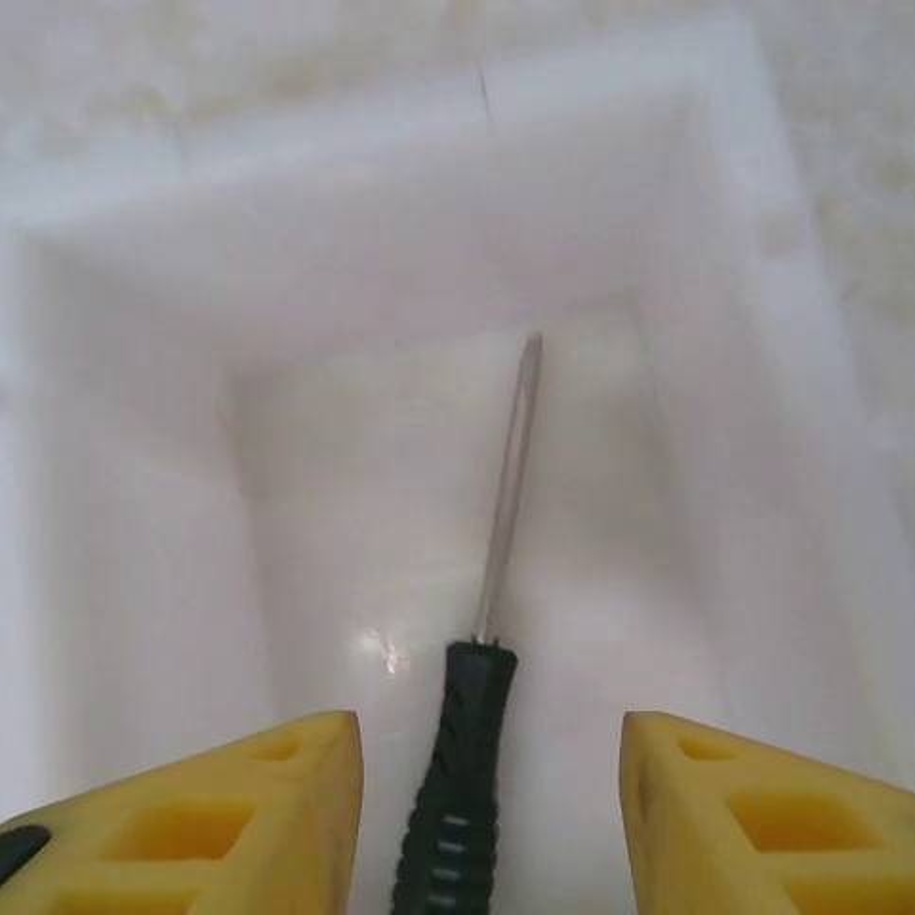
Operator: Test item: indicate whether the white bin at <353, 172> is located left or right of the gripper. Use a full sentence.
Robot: In the photo, the white bin at <353, 172> is found to the left of the gripper.
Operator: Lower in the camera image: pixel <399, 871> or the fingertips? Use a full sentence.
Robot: Pixel <399, 871> is lower in the camera image.
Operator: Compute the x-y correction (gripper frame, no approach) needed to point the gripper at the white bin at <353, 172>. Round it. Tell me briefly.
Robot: Shift 2 cm left and 6 cm up.
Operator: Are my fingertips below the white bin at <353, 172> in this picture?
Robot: Yes.
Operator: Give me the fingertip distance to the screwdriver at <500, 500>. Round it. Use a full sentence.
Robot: The distance separating the screwdriver at <500, 500> from the fingertips is 8 cm.
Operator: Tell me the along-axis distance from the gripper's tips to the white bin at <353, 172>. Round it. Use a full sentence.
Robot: Ignoring sideways offset, the white bin at <353, 172> is ahead of the fingertips along the tool axis by 6 cm.
